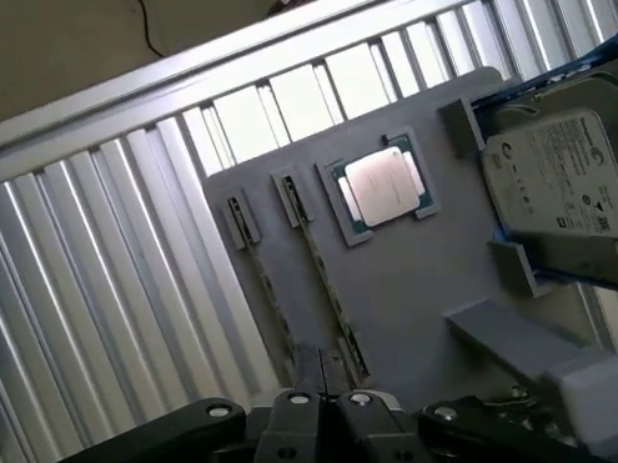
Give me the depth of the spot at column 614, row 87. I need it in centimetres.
19.0 cm
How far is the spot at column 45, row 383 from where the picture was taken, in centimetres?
32.3 cm
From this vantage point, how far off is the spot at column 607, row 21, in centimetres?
33.6 cm
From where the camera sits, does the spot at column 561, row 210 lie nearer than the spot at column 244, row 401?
yes
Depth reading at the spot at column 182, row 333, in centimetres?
32.8 cm
